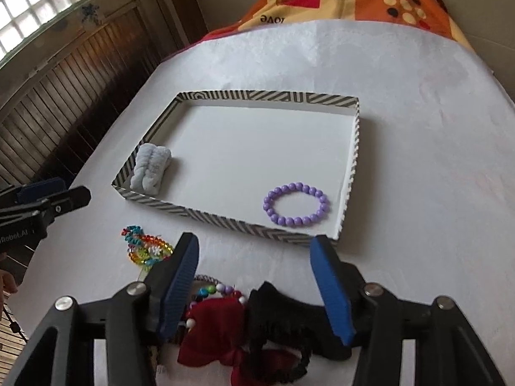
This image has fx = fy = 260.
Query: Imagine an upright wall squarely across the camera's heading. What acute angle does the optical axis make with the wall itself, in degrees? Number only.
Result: 35
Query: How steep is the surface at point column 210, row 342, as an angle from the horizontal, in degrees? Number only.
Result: 16
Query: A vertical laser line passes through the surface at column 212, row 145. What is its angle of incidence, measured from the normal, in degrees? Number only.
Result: 1
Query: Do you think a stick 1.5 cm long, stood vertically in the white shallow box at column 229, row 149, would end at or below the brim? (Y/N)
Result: Y
